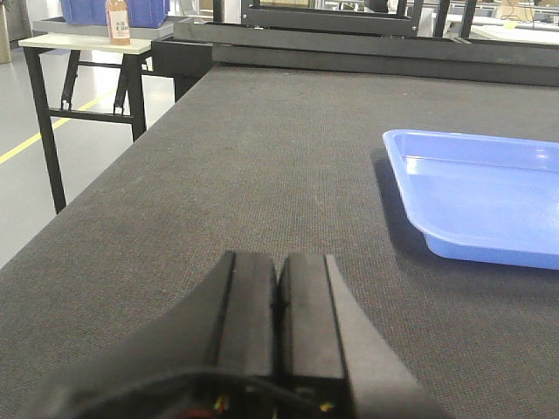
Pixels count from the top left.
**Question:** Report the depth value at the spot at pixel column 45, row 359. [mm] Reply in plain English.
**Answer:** The z-distance from the camera to the spot at pixel column 45, row 359 is 250 mm.

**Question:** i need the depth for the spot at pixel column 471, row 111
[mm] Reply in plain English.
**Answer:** The estimated depth of the spot at pixel column 471, row 111 from the camera is 760 mm.

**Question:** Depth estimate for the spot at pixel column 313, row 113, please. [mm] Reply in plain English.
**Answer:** From the lens, the spot at pixel column 313, row 113 is about 711 mm away.

